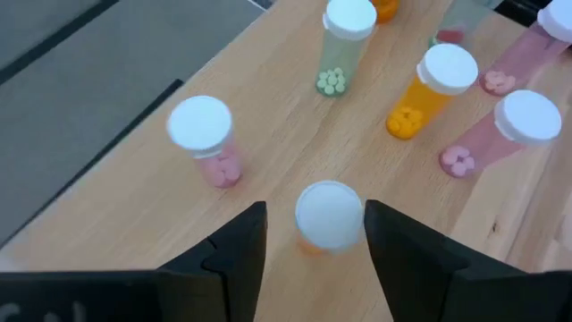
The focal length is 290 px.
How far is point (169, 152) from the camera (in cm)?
17.8
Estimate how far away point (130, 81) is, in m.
1.371
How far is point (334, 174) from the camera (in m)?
0.177
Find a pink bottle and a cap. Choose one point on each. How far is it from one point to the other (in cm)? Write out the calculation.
Pink bottle: at (523, 123), depth ≈ 12.9 cm
Cap: at (199, 123), depth ≈ 12.0 cm
Gap across the image ≈ 14.3 cm
Depth gap = 12.9 - 12.0 = 0.9 cm
Distance = sqrt(gap across the image^2 + depth gap^2) = sqrt(14.3^2 + 0.9^2) = 14.3 cm
